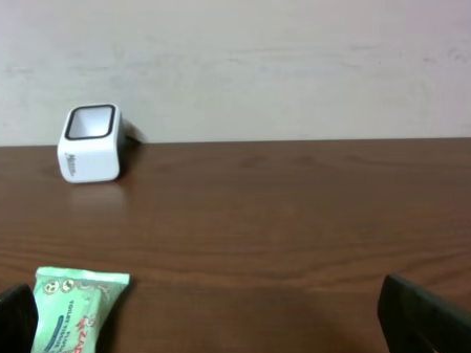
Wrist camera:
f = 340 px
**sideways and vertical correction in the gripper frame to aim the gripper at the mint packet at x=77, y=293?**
10.4 centimetres left / 12.6 centimetres down

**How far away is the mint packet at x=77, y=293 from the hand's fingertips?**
22.0 centimetres

